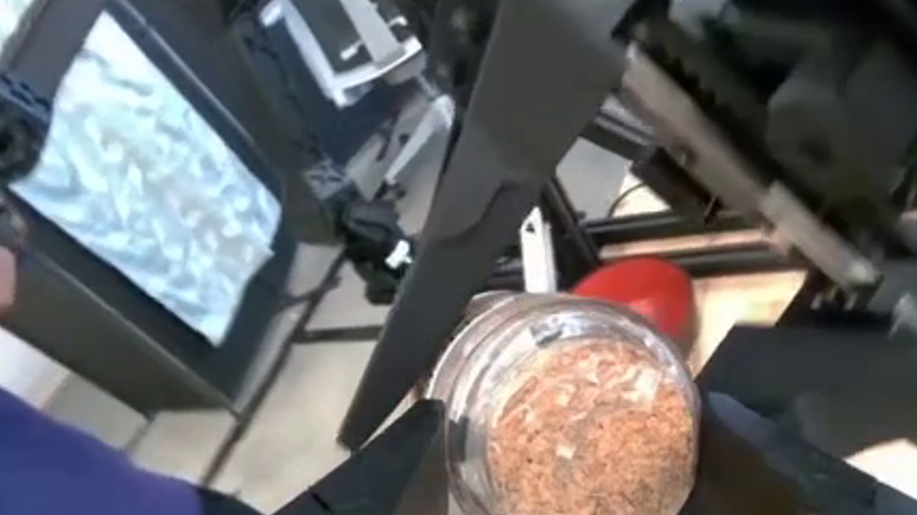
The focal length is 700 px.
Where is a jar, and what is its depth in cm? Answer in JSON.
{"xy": [561, 385], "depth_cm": 9.8}
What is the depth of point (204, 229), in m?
2.362
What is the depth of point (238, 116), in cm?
269.9
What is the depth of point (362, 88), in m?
2.489
